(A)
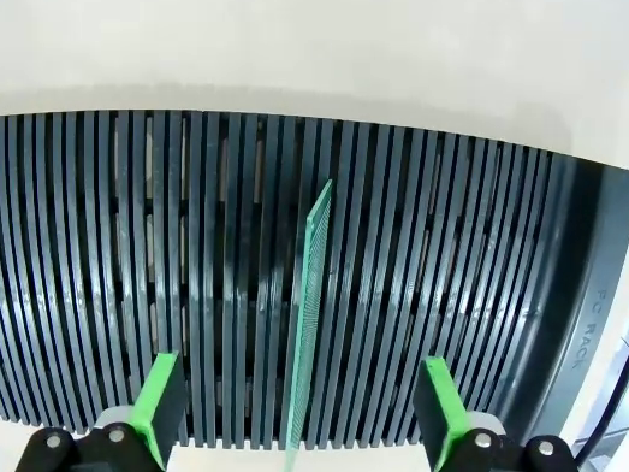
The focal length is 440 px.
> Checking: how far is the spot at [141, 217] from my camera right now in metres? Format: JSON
{"value_m": 0.177}
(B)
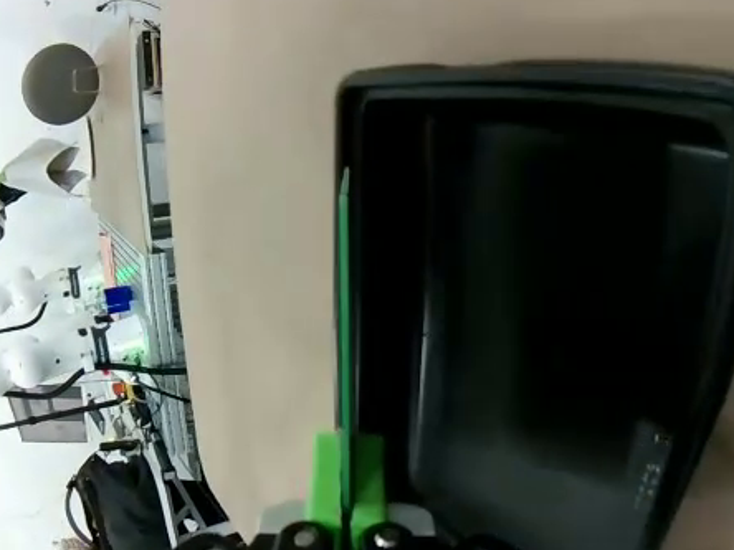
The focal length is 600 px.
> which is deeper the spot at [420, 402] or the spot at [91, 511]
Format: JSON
{"value": "spot at [91, 511]"}
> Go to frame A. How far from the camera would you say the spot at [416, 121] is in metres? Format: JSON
{"value_m": 0.203}
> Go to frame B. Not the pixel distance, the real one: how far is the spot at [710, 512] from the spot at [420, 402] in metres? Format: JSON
{"value_m": 0.120}
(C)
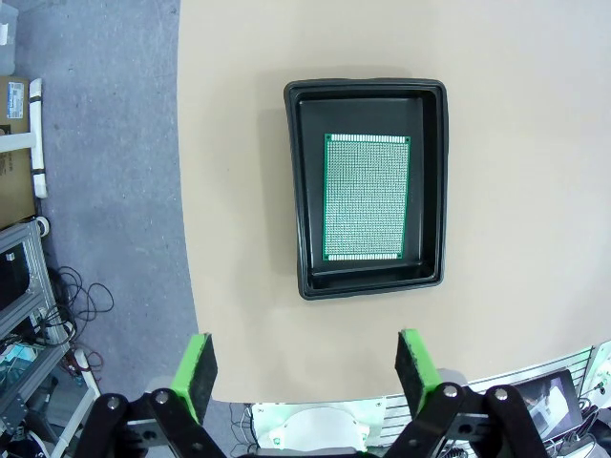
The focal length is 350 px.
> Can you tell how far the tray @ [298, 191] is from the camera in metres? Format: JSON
{"value_m": 0.279}
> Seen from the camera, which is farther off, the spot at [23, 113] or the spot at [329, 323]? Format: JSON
{"value": "spot at [23, 113]"}
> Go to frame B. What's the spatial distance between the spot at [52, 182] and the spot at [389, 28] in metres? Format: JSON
{"value_m": 1.463}
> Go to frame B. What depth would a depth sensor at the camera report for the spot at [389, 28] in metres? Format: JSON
{"value_m": 0.214}
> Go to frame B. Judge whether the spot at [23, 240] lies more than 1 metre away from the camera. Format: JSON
{"value": true}
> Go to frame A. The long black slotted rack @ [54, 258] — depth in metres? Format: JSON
{"value_m": 0.179}
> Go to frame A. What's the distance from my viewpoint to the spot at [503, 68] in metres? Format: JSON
{"value_m": 0.200}
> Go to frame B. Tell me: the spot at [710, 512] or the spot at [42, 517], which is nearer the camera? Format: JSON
{"value": "spot at [710, 512]"}
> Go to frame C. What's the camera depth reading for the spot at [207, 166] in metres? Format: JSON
{"value_m": 0.299}
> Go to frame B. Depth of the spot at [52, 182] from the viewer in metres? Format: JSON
{"value_m": 1.402}
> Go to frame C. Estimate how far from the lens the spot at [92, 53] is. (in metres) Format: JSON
{"value_m": 0.981}
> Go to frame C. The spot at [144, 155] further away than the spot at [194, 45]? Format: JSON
{"value": true}
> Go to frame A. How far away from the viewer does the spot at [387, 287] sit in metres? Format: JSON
{"value_m": 0.203}
